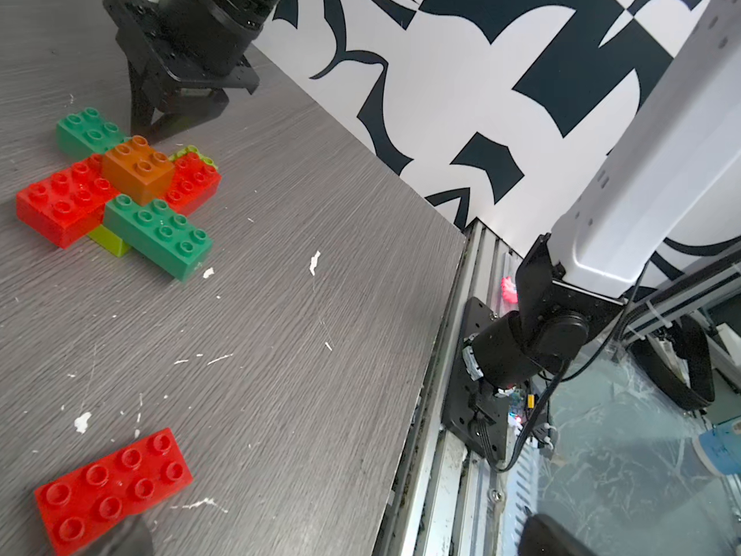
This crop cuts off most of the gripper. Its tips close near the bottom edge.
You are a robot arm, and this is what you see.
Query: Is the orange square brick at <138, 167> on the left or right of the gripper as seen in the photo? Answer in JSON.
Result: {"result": "left"}
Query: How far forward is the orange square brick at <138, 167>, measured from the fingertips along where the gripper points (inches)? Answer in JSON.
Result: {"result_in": 8.7}
